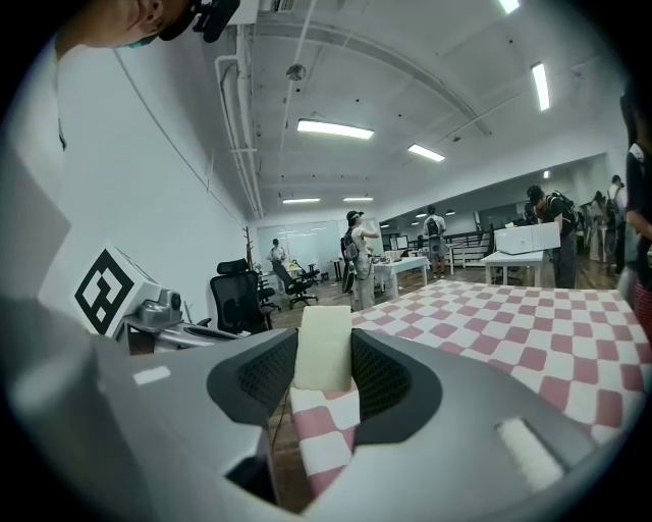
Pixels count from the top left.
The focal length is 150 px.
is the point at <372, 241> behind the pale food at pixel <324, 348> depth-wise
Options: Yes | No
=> Yes
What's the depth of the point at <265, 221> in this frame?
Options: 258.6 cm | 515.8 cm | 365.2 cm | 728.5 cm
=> 515.8 cm
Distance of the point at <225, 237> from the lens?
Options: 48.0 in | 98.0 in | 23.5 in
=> 98.0 in
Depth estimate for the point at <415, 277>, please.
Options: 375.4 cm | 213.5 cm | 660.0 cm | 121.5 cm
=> 375.4 cm
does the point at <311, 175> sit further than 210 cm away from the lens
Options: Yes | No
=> Yes
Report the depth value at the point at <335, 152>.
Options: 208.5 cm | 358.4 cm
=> 358.4 cm
